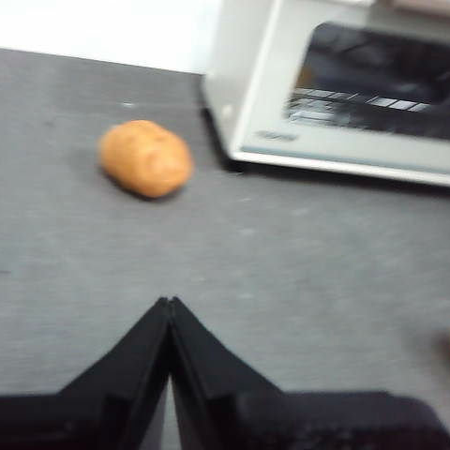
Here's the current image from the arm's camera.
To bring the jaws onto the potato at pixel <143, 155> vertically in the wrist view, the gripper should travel 2 mm up.
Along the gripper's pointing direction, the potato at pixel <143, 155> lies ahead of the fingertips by 250 mm.
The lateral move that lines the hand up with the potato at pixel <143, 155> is 22 mm to the left.
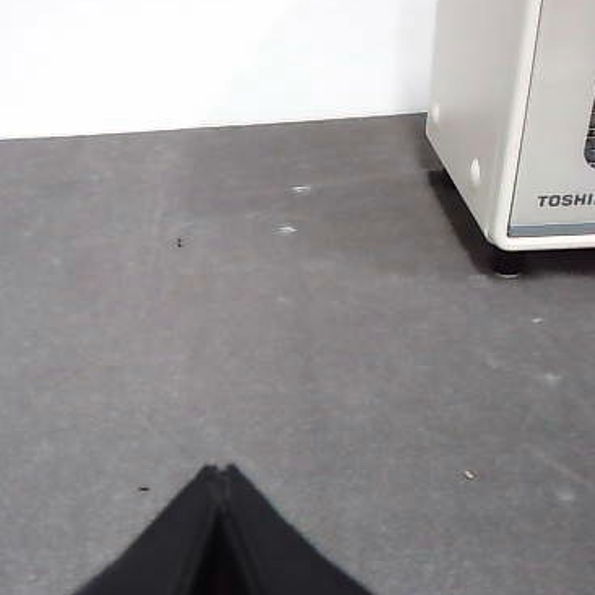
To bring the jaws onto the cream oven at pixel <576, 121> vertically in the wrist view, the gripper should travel 44 mm up.
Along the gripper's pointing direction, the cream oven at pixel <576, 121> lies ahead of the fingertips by 281 mm.
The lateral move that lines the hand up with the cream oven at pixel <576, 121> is 177 mm to the right.
